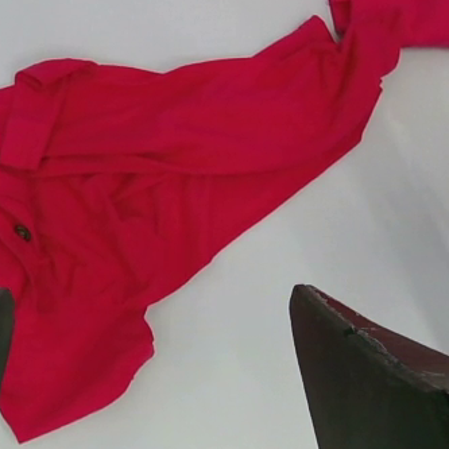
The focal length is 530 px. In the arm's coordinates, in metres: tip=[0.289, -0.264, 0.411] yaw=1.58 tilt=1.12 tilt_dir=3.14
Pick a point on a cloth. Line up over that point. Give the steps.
Cloth: at (108, 180)
Spot straight below the gripper: (143, 343)
Error right in the image ≈ -0.037 m
Error up in the image ≈ 0.171 m
Image right, in the arm's axes = (cos(yaw), sin(yaw)) = (cos(1.58), sin(1.58)) = (-0.009, 1.000)
Image up, in the arm's axes = (-sin(yaw), cos(yaw)) = (-1.000, -0.009)
Move = error right × image right + error up × image up = -0.037 × (-0.009, 1.000) + 0.171 × (-1.000, -0.009) = (-0.171, -0.039) m
New position = tip + move = (0.289, -0.264) + (-0.171, -0.039) = (0.118, -0.303) m
Distance to move = √((-0.171)² + (-0.039)²) = 0.175 m
Lined up before moving (within 0.02 m)? 0.175 ≥ 0.02, so no
